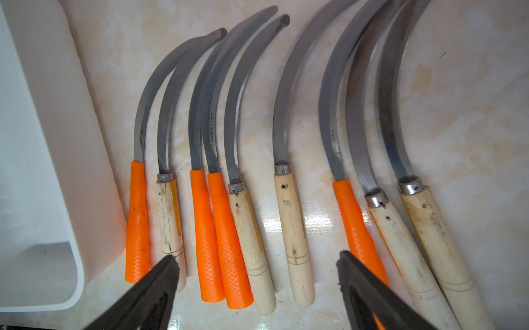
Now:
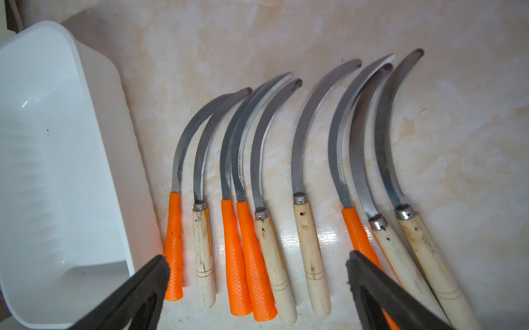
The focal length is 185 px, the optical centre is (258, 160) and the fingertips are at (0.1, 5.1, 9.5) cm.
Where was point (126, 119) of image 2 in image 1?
[77, 72]
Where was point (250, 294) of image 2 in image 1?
[223, 279]
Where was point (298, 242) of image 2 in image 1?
[279, 221]
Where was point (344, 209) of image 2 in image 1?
[336, 182]
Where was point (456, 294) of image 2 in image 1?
[467, 285]
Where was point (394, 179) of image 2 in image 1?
[400, 144]
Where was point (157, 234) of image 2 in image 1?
[119, 210]
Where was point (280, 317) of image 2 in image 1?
[256, 305]
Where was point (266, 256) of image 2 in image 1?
[241, 236]
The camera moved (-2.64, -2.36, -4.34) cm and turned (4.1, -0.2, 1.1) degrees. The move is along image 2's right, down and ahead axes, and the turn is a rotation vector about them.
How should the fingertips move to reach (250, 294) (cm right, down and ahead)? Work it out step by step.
Match in image 1: (223, 279)
Lens distortion: small
With the camera's turn undone = (223, 279) rotated by (-4.1, 0.2, -1.1) degrees = (224, 299)
Disparity in x = 224 - 250 = -26 px
Pixels from centre = 224 - 258 = -34 px
Depth = (focal length * move right - pixels from centre * move ahead) / disparity = (185 * (-2.64) - (-34) * (-4.34)) / (-26) = (-488.4 - 147.56) / (-26) = -635.96 / (-26) = 24.5 cm
Right of the camera ~ -1.0 cm
Down from the camera ~ 16.7 cm
From the fingertips = (right, down, depth) - fingertips = (-1.0, 16.7, 24.5) - (0.1, 5.1, 9.5) = (-1.1, 11.6, 15.0) cm
Is that point where the fingertips would close? no
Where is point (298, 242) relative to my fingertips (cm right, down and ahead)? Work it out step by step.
Match in image 1: (279, 221)
Lens distortion: small
With the camera's turn undone = (279, 221) rotated by (-4.1, 0.2, -1.1) degrees = (282, 236)
Disparity in x = 282 - 298 = -16 px
Pixels from centre = 282 - 258 = 24 px
Depth = (focal length * move right - pixels from centre * move ahead) / disparity = (185 * (-2.64) - 24 * (-4.34)) / (-16) = (-488.4 - (-104.16)) / (-16) = -384.24 / (-16) = 24.0 cm
Right of the camera ~ 5.2 cm
Down from the camera ~ 10.0 cm
From the fingertips = (right, down, depth) - fingertips = (5.2, 10.0, 24.0) - (0.1, 5.1, 9.5) = (5.1, 4.9, 14.5) cm
Is that point where the fingertips would close? no
